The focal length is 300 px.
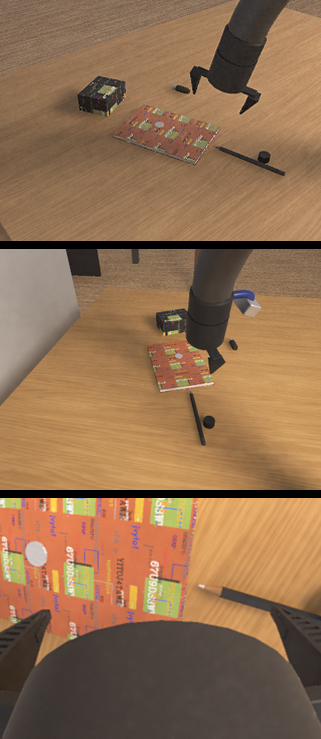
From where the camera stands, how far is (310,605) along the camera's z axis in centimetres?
19.7

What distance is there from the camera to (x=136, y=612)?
22.2 centimetres

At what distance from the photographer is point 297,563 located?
0.185 m

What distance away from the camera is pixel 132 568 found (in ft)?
0.673

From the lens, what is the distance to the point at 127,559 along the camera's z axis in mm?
203

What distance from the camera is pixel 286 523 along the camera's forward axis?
0.572 ft

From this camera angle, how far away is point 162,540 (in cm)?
19.0

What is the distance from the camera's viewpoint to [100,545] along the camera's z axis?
20.2 cm

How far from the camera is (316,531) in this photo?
6.75 inches
